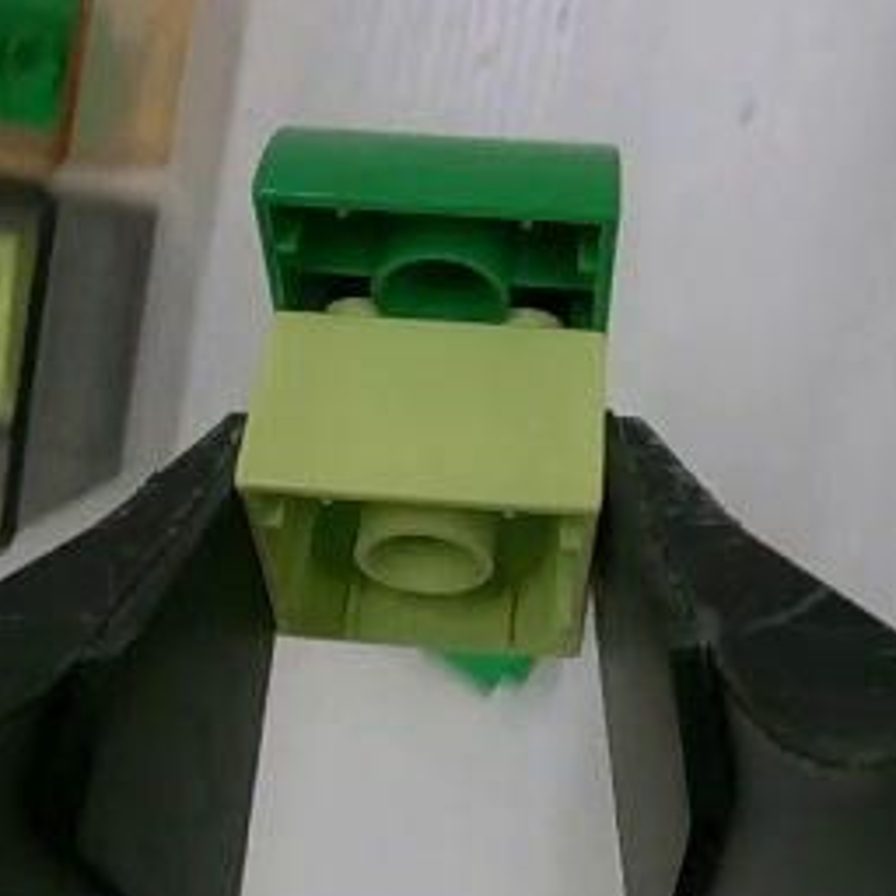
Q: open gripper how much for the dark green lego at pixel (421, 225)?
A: 1.7 cm.
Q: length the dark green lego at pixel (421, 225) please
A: 3.2 cm.
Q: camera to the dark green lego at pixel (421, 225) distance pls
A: 12.7 cm.
